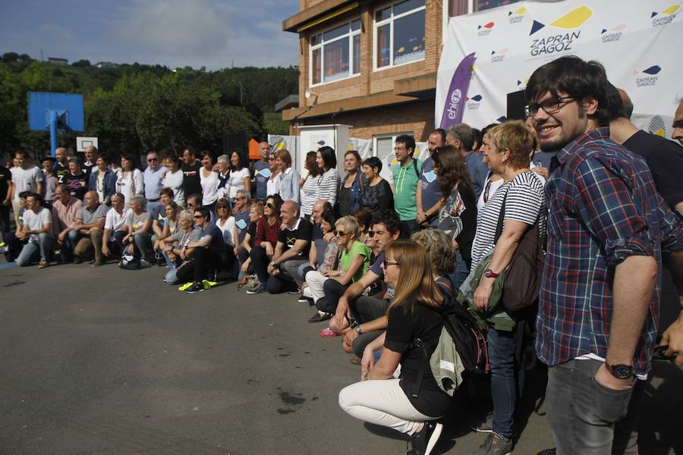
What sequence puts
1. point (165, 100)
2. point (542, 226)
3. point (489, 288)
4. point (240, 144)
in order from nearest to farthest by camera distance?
point (542, 226) → point (489, 288) → point (240, 144) → point (165, 100)

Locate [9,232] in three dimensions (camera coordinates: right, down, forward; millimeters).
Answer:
(-6819, 101, 10398)

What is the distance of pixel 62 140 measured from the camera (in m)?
40.8

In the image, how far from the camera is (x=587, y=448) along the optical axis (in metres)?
1.84

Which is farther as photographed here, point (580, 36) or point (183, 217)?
point (183, 217)

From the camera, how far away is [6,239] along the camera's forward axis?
10000 millimetres

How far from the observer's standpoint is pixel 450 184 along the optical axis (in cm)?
464

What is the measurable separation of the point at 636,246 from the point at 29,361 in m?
5.21

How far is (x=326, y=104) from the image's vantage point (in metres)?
18.2

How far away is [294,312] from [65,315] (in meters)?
2.87

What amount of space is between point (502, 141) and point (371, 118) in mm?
13755

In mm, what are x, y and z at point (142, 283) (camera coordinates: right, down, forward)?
(-3206, 898, 8148)

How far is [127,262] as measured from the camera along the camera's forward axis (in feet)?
30.4

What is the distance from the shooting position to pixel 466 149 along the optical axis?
602 cm

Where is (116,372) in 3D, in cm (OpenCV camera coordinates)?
(-201, 130, 453)

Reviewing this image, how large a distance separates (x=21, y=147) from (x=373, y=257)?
4305 cm

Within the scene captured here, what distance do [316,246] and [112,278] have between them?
389 centimetres

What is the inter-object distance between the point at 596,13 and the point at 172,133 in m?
34.9

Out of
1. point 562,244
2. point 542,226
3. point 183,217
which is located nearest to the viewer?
point 562,244

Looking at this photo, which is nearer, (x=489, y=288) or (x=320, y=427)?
(x=489, y=288)

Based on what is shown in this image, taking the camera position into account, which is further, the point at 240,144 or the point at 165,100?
the point at 165,100

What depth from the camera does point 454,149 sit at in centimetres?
464

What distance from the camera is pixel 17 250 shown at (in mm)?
10102
